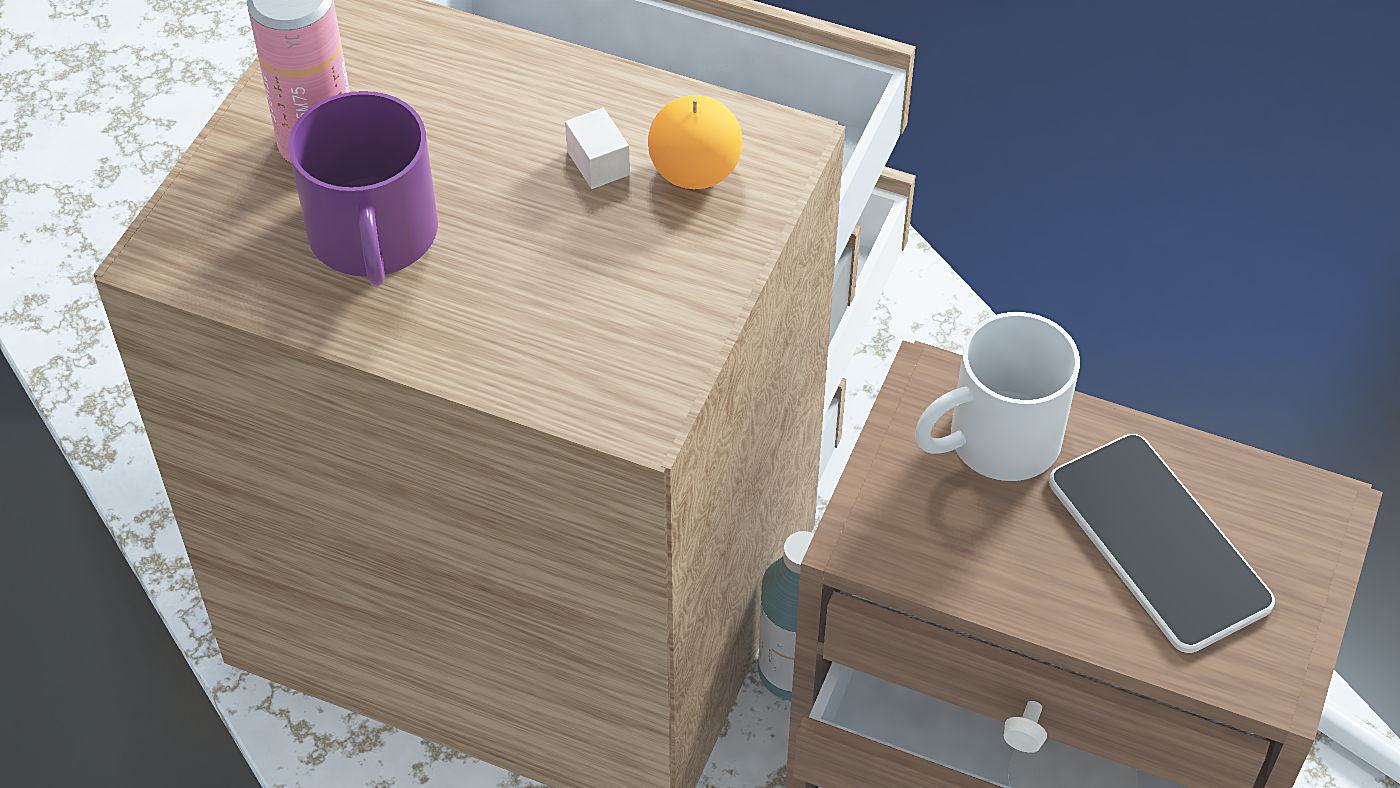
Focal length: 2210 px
Which is the far one, the point at <171, 665> or the phone located at <1161, 543>? -> The point at <171, 665>
Where along the depth axis is the can located at <297, 58>, counting from the camera? -> 4.5 ft
Depth of the mug located at <1001, 422> from the viewer? -> 4.6 ft
